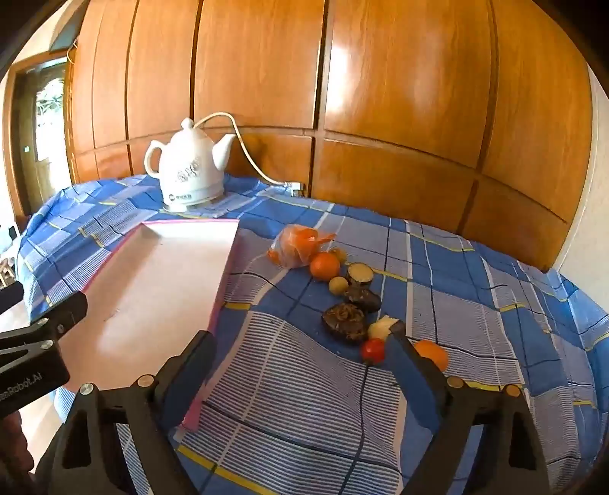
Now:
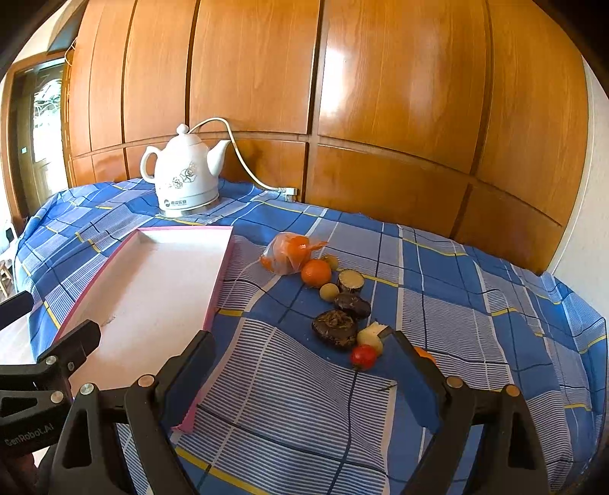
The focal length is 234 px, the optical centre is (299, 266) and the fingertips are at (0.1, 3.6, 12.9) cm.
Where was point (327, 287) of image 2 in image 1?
[336, 281]
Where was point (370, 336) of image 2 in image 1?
[381, 330]
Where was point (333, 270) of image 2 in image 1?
[342, 264]
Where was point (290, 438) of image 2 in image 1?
[300, 435]
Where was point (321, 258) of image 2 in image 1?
[329, 251]
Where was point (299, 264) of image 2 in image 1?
[308, 257]
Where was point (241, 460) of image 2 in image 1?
[249, 459]
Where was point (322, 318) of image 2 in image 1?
[331, 312]
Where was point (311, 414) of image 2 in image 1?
[322, 409]
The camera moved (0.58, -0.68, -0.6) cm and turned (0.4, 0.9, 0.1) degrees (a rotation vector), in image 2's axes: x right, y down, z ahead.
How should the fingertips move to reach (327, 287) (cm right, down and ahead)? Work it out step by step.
Match in image 1: (336, 281)
Lens distortion: small
Without the rotation = (336, 281) rotated by (-0.4, -0.9, -0.1) degrees = (332, 283)
Shift in x = 332 − 327 = 5 px, too small to triangulate
Depth ≈ 28.6 cm
Right of the camera = (x − centre x) × depth ÷ focal length = (327 − 299) × 28.6 ÷ 234 = 3.4 cm
Down from the camera = (y − centre y) × depth ÷ focal length = (287 − 266) × 28.6 ÷ 234 = 2.6 cm
Offset = (right, down, depth) − fingertips = (3.4, 2.6, 28.6) − (0.1, 3.6, 12.9) = (3.3, -1.0, 15.7) cm
Between the fingers? no
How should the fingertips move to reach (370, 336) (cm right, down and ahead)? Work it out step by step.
Match in image 1: (381, 330)
Lens distortion: small
Without the rotation = (381, 330) rotated by (-0.4, -0.9, -0.1) degrees = (377, 331)
Shift in x = 377 − 370 = 7 px, too small to triangulate
Depth ≈ 21.7 cm
Right of the camera ≈ 7.0 cm
Down from the camera ≈ 7.0 cm
Offset = (right, down, depth) − fingertips = (7.0, 7.0, 21.7) − (0.1, 3.6, 12.9) = (6.9, 3.4, 8.8) cm
Between the fingers? no
